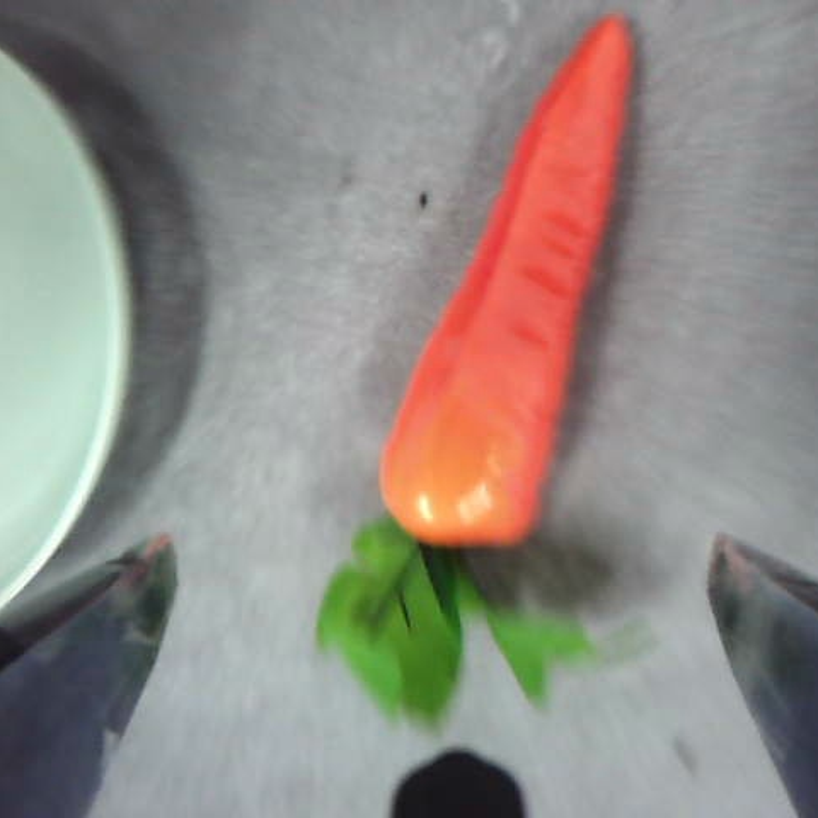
if the hand moves 10 centimetres straight ahead, does it still fall short of the carrot at pixel (x=512, y=322)
Answer:
No
